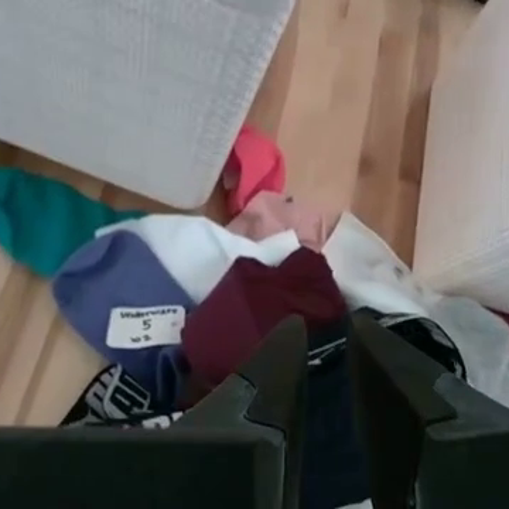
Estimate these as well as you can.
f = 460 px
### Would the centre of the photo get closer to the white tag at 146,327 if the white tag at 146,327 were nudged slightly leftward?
no

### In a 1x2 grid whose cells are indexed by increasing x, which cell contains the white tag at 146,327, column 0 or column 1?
column 0

